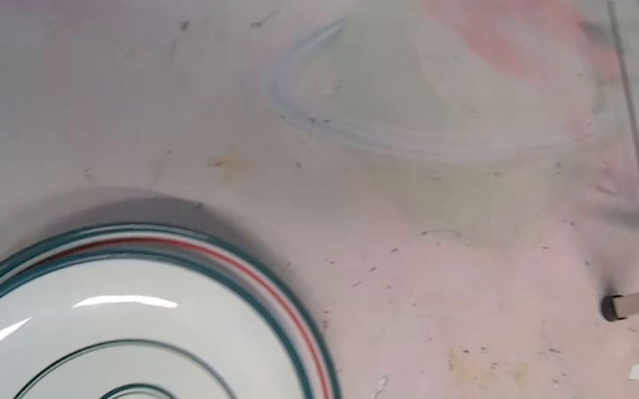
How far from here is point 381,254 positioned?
0.306m

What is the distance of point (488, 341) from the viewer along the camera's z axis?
0.301 m

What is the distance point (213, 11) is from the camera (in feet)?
1.080

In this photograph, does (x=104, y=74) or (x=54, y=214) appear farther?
(x=104, y=74)

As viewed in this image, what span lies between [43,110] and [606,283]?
349 millimetres

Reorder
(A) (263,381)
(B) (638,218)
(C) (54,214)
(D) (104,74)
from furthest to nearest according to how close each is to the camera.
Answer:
(B) (638,218) → (D) (104,74) → (C) (54,214) → (A) (263,381)

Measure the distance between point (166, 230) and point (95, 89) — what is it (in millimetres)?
94

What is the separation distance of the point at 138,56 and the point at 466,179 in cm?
20.6

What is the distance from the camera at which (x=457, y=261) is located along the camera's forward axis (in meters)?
0.311

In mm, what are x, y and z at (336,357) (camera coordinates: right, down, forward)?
(11, 85, 288)

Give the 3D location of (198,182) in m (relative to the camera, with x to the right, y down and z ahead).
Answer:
(-0.066, -0.007, 0.302)

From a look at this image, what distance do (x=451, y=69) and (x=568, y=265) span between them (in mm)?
143

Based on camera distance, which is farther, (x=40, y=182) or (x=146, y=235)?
(x=40, y=182)

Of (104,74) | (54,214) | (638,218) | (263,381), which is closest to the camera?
(263,381)

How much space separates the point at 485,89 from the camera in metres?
0.342

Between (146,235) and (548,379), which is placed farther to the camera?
(548,379)

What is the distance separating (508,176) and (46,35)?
0.919 ft

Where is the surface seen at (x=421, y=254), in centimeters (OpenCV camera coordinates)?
(6.3, 3.3, 30.9)

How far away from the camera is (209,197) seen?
301mm

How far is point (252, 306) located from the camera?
25.8 centimetres

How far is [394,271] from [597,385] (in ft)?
0.484

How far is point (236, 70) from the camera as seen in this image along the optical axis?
0.322 meters

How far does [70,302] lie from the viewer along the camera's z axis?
0.263 metres
